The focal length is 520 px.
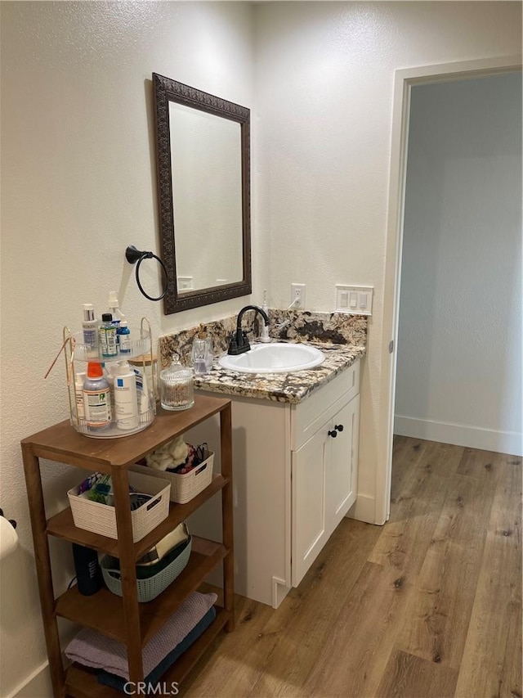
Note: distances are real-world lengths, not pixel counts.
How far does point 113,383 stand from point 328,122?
1504 millimetres

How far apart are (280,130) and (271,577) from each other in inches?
72.6

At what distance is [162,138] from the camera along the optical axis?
1.77 meters

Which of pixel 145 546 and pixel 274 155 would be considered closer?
pixel 145 546

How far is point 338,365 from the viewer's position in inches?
78.7

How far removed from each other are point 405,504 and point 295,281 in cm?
126

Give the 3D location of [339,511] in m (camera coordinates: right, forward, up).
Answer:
(0.34, 2.23, -0.70)

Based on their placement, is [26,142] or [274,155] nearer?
[26,142]

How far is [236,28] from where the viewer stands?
83.5 inches

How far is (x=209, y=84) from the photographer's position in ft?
6.56

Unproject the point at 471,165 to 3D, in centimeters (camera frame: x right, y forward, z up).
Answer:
(118, 292, 103)

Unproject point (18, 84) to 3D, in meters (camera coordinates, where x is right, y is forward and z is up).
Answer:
(-0.61, 1.30, 0.66)

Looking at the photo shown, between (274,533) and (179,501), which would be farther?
(274,533)

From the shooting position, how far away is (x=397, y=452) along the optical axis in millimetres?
3172

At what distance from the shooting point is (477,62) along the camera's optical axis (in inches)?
74.8

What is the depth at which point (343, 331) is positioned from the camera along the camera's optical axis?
232 cm

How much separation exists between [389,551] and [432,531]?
0.28m

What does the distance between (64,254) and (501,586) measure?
6.54 ft

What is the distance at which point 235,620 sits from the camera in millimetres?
1868

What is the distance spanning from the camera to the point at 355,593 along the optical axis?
6.57 feet

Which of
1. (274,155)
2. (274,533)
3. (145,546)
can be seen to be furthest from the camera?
(274,155)

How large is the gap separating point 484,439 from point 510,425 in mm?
179

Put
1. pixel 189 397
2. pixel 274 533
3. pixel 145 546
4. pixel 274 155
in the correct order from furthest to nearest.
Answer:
pixel 274 155 → pixel 274 533 → pixel 189 397 → pixel 145 546
